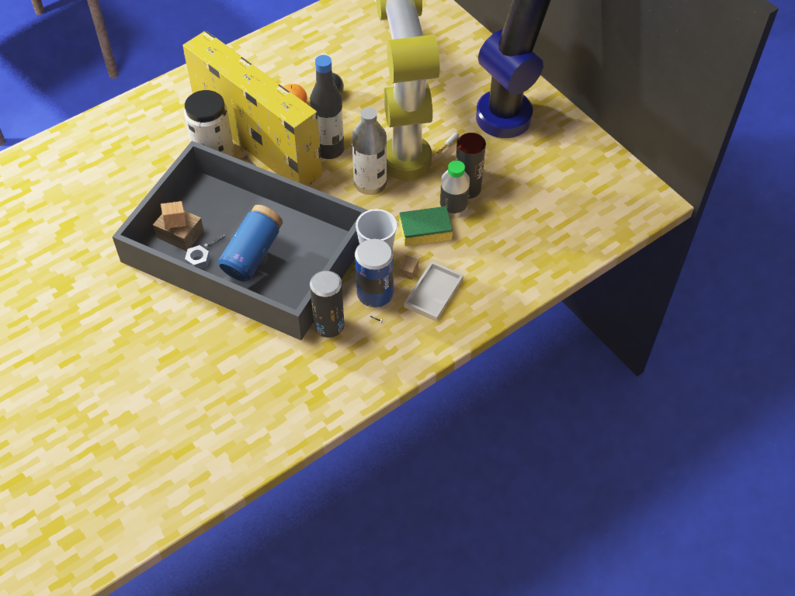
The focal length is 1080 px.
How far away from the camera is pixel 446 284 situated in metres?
1.958

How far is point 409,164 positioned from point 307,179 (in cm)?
19.7

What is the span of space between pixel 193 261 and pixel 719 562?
4.187 feet

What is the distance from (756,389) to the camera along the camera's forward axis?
2.550 metres

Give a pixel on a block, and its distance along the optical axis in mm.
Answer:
(408,267), 1956 mm

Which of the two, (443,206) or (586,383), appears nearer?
(443,206)

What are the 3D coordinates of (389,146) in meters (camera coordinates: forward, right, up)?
(2.107, -0.016, 0.295)

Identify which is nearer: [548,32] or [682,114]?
[682,114]

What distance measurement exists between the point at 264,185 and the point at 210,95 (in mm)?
196

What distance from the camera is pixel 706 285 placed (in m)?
2.723

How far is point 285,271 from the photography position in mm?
1973

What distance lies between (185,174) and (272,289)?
305 mm

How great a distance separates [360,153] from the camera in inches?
78.39

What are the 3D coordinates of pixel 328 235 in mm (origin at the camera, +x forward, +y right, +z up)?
(2021, -130, 117)

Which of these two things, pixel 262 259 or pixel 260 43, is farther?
pixel 260 43

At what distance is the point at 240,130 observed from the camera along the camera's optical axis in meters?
2.110

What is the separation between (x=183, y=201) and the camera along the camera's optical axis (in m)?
2.066

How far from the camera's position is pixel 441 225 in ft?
6.556
